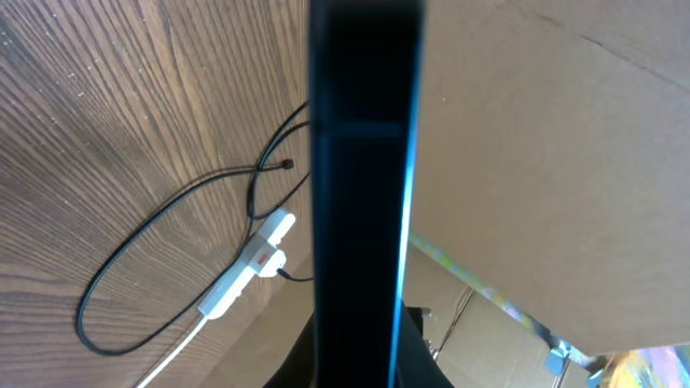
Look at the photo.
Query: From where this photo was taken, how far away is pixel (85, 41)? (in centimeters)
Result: 18.6
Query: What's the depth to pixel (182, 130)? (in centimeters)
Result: 28.6
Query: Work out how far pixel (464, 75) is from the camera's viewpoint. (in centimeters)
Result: 56.8
